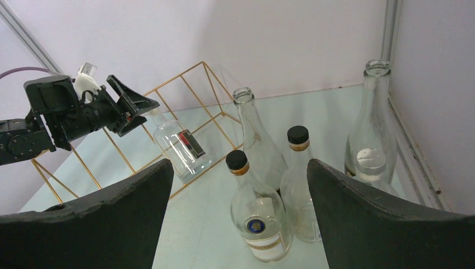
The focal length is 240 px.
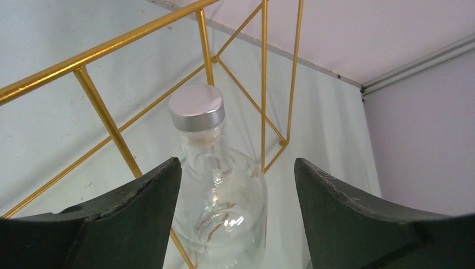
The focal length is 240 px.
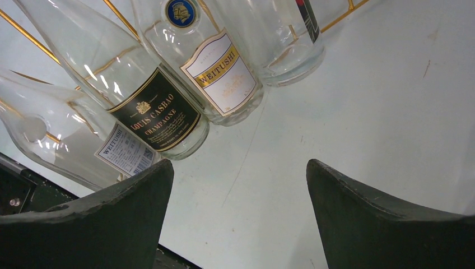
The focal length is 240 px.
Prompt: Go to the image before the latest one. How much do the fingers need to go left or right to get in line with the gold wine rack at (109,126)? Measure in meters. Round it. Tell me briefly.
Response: About 0.07 m left.

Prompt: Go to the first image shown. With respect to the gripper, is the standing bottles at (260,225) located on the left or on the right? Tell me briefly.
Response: Easy: right.

